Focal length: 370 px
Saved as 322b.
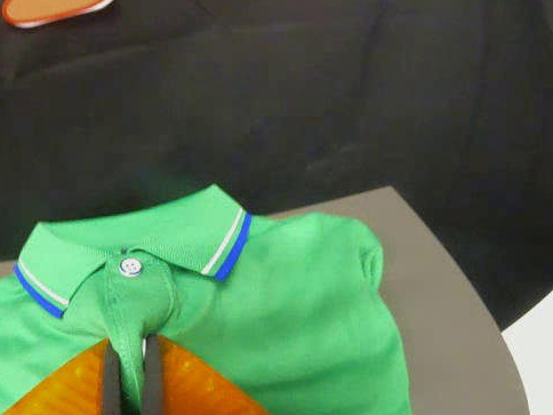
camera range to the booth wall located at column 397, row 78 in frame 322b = 69.0 cm
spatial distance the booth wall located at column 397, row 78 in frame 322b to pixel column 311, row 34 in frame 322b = 23.4 cm
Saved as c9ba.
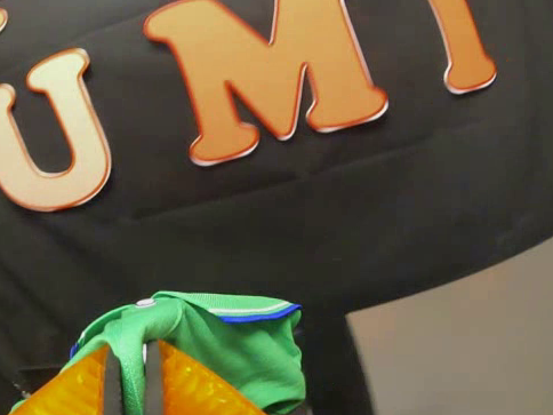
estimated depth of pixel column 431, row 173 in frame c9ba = 71.1 cm
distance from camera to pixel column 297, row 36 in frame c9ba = 56.9 cm
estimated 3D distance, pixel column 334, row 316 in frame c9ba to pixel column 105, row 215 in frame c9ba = 55.1 cm
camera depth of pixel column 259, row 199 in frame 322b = 74.1 cm
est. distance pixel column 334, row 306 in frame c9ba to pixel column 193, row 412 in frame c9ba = 73.2 cm
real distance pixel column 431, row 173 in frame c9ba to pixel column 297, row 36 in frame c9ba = 39.8 cm
